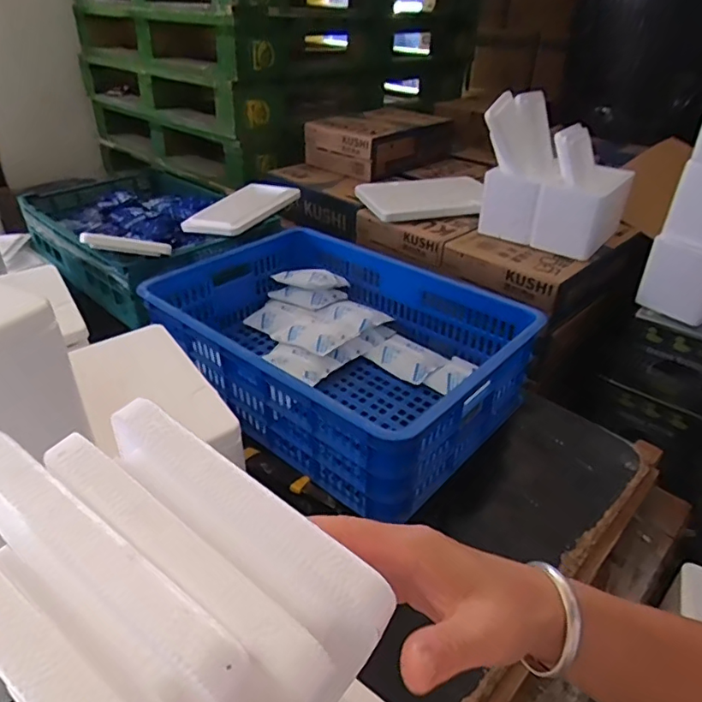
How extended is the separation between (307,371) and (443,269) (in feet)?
1.315

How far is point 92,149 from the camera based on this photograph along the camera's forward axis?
2.081 m

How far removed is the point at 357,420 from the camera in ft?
2.176

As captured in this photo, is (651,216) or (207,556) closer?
(207,556)

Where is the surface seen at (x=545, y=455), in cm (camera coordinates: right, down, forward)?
(31.7, 17.0, 86.6)

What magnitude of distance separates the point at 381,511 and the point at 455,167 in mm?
1161

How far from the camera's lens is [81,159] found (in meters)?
2.072

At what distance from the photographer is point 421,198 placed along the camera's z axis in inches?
52.65

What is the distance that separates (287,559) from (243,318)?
967 mm

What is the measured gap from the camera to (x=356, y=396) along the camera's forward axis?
0.963 meters

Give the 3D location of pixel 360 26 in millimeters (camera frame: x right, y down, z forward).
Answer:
(31, -1015, 1663)

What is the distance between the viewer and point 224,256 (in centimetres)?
106.0

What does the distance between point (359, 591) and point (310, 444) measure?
1.814 ft

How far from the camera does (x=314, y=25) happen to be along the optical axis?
157.1 cm

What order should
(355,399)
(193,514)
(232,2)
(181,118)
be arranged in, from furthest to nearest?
(181,118) → (232,2) → (355,399) → (193,514)

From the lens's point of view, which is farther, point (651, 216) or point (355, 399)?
point (651, 216)

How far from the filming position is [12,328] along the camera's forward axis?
1.400ft

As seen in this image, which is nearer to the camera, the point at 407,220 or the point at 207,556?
the point at 207,556

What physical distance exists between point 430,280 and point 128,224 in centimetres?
82.1

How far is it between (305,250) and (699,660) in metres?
0.965

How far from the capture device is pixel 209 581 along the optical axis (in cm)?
21.7

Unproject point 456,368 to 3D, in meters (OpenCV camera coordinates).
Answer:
(0.194, 0.032, 0.978)

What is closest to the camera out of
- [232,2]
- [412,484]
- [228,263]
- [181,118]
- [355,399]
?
[412,484]
